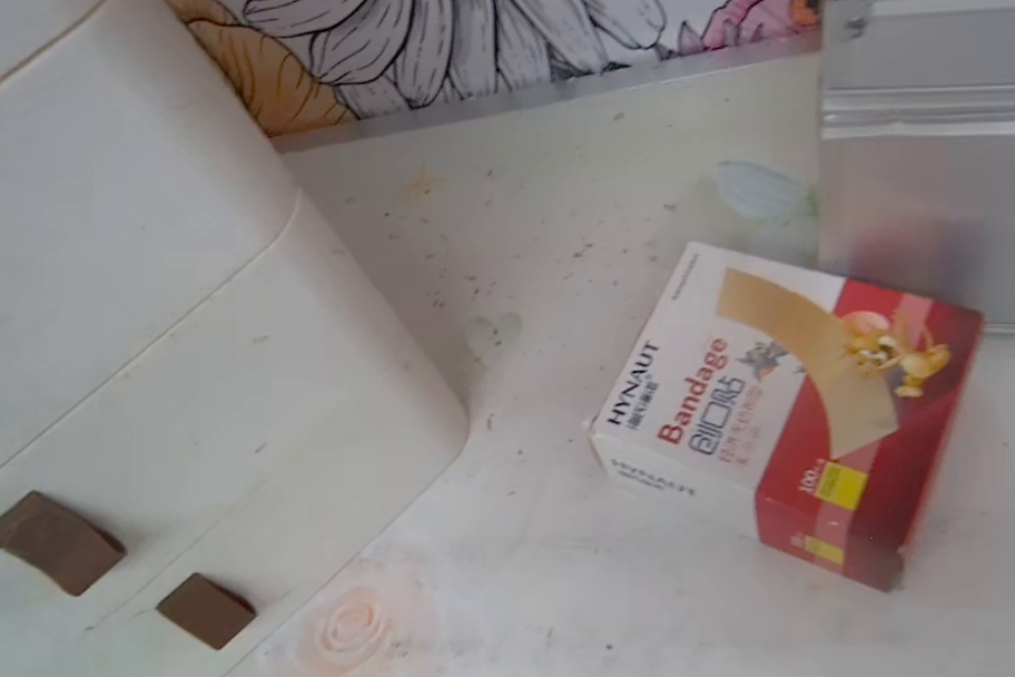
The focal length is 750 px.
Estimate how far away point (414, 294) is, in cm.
43.5
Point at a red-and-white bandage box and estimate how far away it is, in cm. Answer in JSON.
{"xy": [809, 412], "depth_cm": 29.6}
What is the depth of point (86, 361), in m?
0.23
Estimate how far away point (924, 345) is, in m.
0.30
